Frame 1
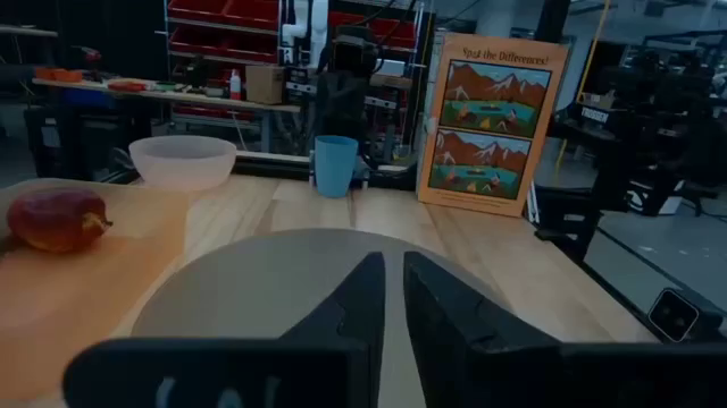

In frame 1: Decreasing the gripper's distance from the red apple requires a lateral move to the left.
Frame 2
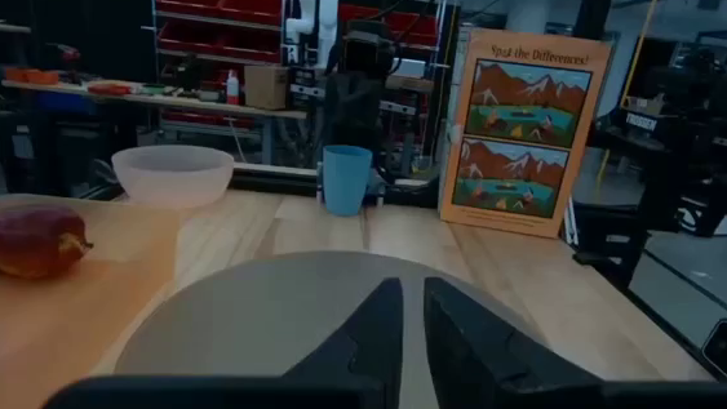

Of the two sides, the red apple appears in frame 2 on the left.
